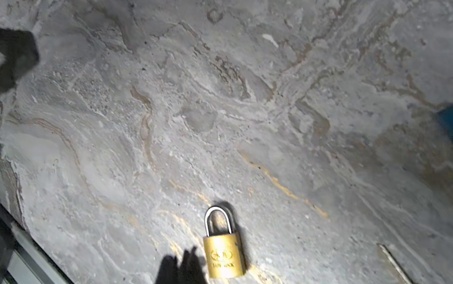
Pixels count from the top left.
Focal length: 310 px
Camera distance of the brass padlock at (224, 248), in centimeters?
22.0 cm
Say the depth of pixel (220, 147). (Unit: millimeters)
235 mm
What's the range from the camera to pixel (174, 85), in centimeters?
25.3 cm
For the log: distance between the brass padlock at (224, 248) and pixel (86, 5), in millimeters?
258 mm
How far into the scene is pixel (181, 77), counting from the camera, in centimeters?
25.0 cm
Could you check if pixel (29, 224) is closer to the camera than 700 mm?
Yes
